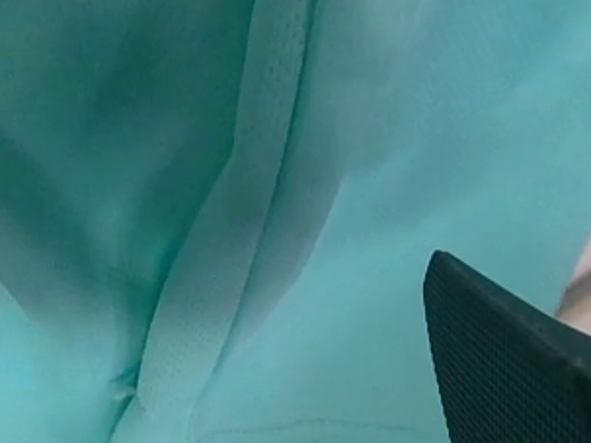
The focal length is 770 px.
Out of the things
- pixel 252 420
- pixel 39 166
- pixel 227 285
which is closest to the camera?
pixel 39 166

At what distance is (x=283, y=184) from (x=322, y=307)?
5.5cm

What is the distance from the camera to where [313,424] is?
0.702 feet

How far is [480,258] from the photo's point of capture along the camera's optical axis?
0.660 ft

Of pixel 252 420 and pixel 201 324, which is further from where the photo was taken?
pixel 252 420

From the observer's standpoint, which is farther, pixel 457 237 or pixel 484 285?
pixel 457 237

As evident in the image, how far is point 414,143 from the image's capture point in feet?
0.524

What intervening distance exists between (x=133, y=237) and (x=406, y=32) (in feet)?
0.205

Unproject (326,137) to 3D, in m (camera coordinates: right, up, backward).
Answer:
(0.005, 0.015, -0.139)

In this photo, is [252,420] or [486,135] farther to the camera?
[252,420]

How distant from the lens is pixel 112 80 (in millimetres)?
122

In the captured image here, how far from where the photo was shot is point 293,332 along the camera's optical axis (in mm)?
190

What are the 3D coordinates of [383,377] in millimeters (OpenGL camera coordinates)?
(23, -42, -212)

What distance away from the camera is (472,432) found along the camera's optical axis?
4.74 inches

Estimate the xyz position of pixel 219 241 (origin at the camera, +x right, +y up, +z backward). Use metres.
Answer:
(-0.015, -0.004, -0.147)

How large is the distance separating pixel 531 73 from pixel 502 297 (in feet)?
0.202

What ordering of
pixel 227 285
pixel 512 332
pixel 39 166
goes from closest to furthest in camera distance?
pixel 512 332 < pixel 39 166 < pixel 227 285

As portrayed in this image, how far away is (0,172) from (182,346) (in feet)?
0.192

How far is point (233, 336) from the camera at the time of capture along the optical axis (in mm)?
167

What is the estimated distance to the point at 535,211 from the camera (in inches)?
7.71

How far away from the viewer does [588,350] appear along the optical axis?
9.9 cm

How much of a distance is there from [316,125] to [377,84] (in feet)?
0.044

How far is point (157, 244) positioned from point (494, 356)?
6.7 cm
